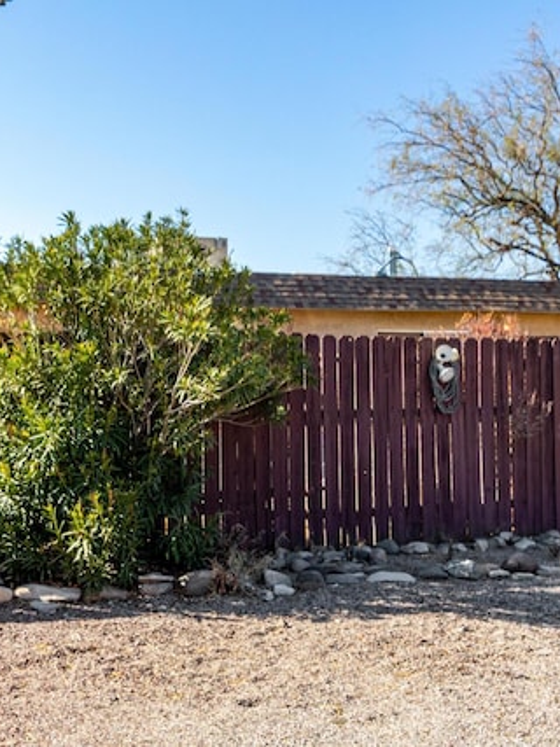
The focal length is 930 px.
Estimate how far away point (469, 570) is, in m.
6.816
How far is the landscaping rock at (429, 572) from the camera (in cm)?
680.1
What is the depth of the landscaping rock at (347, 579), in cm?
661.7
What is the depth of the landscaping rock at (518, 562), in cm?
691.4
